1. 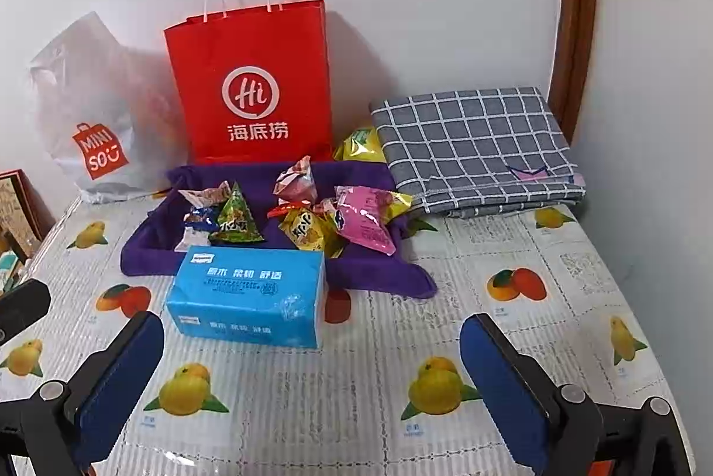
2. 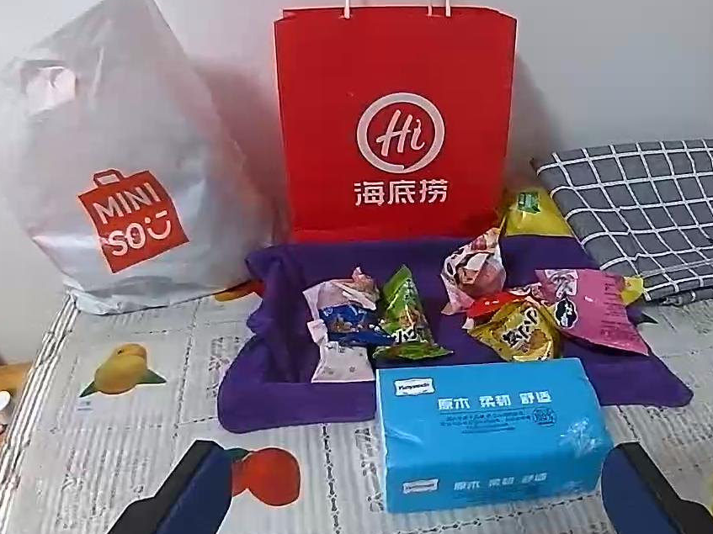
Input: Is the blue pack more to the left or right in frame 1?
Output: left
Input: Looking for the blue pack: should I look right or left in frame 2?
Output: right
